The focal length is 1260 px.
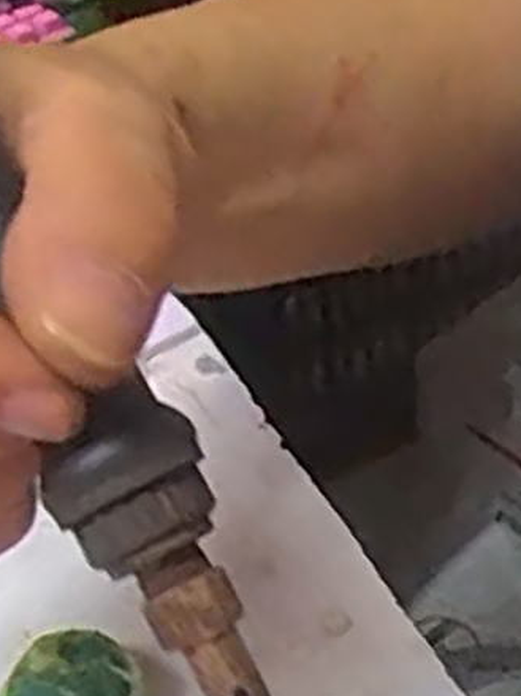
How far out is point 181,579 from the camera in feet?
0.55

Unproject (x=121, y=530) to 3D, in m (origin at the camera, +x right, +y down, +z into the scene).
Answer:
(-0.018, 0.024, 0.165)

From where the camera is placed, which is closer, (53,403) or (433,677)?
(53,403)

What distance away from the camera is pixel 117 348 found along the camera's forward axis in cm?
15.6

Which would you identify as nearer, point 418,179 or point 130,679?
point 130,679

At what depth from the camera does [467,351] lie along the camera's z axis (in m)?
0.87

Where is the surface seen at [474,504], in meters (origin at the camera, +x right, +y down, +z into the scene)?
(0.140, 0.103, 0.828)

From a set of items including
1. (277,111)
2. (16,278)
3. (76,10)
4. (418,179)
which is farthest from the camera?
(76,10)

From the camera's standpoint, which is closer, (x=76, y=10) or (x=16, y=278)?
(x=16, y=278)

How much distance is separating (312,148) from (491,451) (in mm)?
569

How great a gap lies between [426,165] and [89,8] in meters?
0.32

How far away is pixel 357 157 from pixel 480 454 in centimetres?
55.2

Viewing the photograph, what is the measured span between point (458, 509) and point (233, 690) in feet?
2.21

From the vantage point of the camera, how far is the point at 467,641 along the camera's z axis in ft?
2.88

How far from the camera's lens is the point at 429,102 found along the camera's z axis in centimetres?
32.7

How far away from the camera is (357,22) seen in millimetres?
322

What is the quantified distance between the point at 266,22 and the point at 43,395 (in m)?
0.17

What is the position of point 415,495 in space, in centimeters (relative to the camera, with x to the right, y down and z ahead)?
(10.2, 9.8, 83.3)

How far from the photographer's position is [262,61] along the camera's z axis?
0.925 ft

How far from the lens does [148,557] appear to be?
167mm

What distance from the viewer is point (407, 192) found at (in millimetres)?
332

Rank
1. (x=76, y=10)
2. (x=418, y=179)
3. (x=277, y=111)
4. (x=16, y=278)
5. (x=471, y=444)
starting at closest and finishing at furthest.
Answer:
(x=16, y=278), (x=277, y=111), (x=418, y=179), (x=76, y=10), (x=471, y=444)
